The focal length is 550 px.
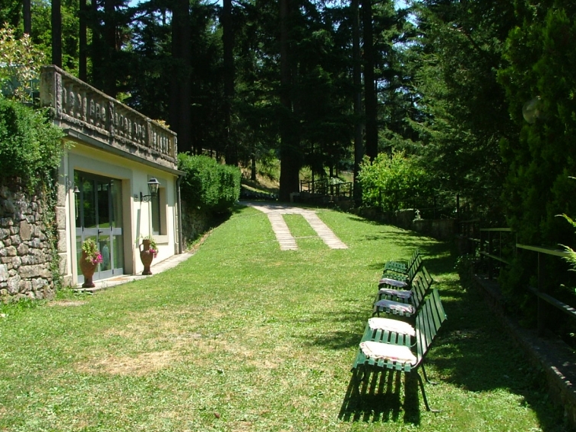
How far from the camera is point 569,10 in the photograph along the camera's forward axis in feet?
17.6

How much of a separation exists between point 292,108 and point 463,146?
21.6 metres

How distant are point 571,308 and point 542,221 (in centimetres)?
118

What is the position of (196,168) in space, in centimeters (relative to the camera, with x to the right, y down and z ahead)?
(-303, -159, 1823)

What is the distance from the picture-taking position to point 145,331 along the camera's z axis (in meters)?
6.66

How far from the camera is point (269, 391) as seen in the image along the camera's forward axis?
14.6 ft

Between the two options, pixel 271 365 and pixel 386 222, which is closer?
pixel 271 365

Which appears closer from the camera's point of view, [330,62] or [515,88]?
[515,88]

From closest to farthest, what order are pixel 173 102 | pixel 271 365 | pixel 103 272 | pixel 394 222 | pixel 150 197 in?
pixel 271 365
pixel 103 272
pixel 150 197
pixel 394 222
pixel 173 102

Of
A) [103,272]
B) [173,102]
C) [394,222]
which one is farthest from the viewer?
[173,102]

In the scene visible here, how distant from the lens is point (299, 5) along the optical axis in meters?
30.8

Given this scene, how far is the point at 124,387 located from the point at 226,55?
28188 mm

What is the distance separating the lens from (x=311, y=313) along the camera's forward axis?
7564 mm

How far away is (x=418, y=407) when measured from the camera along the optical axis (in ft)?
13.3

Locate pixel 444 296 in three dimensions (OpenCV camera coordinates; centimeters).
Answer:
(244, 126, 855)

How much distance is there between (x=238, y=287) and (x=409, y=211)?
11.0m

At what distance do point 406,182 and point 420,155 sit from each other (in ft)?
16.4

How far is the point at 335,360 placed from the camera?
17.4 ft

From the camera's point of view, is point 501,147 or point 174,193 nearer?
point 501,147

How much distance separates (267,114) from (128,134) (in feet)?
54.0

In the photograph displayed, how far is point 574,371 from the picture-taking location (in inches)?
151

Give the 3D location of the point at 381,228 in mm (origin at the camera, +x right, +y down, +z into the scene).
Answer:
(3398, 441, 19828)

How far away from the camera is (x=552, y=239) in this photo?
15.9 feet
